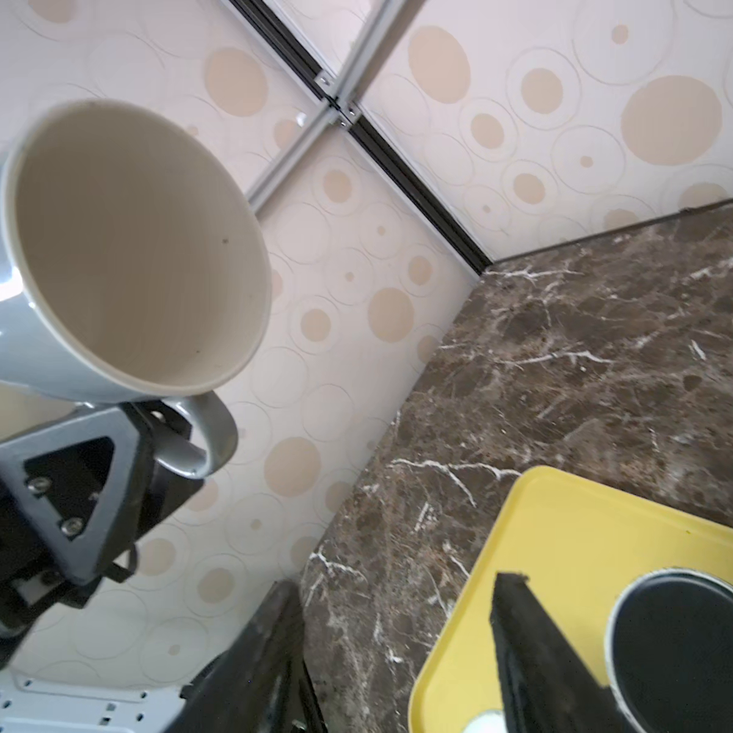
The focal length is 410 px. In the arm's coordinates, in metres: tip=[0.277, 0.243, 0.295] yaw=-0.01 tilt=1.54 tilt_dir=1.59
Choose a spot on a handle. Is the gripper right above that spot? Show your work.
Handle: pixel (185, 459)
Where the gripper would land: below the image
Error right in the image ~ -0.074 m
Error up in the image ~ 0.068 m
Image right, in the arm's axes = (cos(yaw), sin(yaw)) = (cos(-0.01), sin(-0.01)) = (1.000, -0.010)
Image up, in the arm's axes = (-sin(yaw), cos(yaw)) = (0.010, 1.000)
Move = error right * image right + error up * image up = -0.074 * (1.000, -0.010) + 0.068 * (0.010, 1.000) = (-0.073, 0.069) m
Target = tip + move = (0.277, 0.243) + (-0.073, 0.069) = (0.204, 0.312) m
Distance to move = sqrt((-0.073)**2 + 0.069**2) = 0.100 m
Lined up (within 0.02 m)? 0.100 >= 0.02, so no
